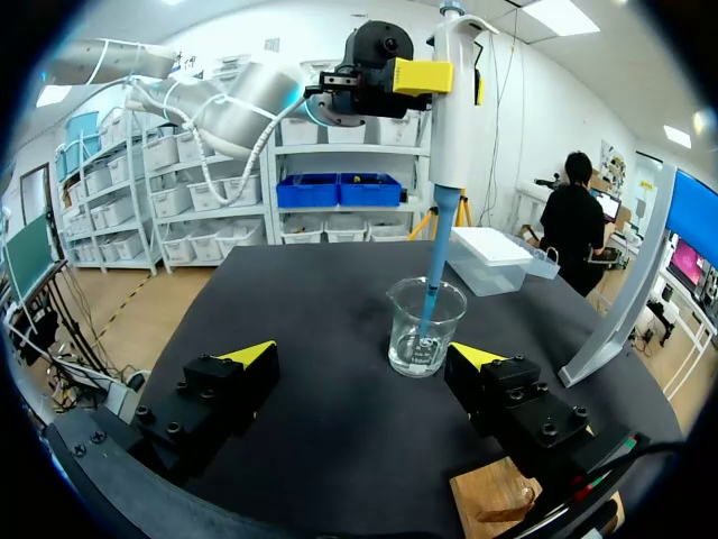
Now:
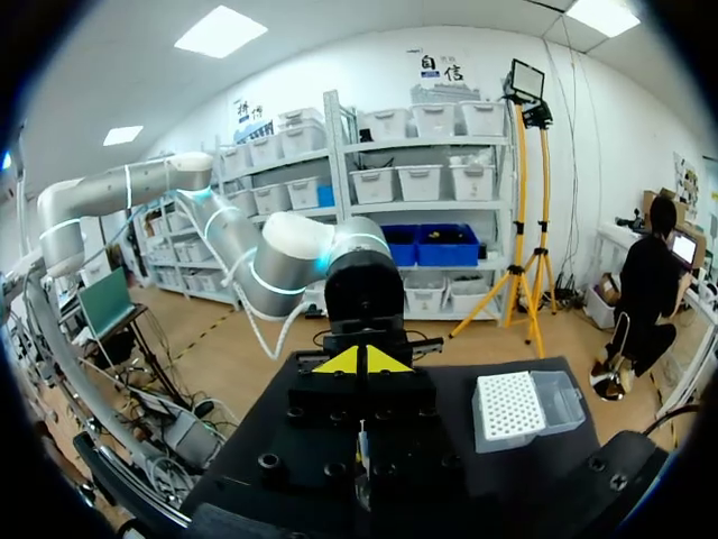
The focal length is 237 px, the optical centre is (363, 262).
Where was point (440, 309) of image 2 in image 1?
hidden
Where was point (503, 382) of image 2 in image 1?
[474, 231]
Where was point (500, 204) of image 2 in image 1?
[422, 151]
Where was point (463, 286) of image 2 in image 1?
[384, 230]
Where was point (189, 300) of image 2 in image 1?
[106, 273]
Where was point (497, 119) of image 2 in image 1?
hidden
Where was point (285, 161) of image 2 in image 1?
hidden
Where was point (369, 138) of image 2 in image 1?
hidden
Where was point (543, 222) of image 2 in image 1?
hidden
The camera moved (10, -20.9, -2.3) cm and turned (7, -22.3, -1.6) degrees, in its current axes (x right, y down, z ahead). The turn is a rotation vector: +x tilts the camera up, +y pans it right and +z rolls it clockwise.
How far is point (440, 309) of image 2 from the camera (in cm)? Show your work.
Match in image 1: hidden, so can't triangulate
Depth by eye ≈ 173.0 cm
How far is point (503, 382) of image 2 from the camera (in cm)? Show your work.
Match in image 1: (474, 231)
Lens distortion: too large to triangulate
Depth by eye ≈ 31.3 cm
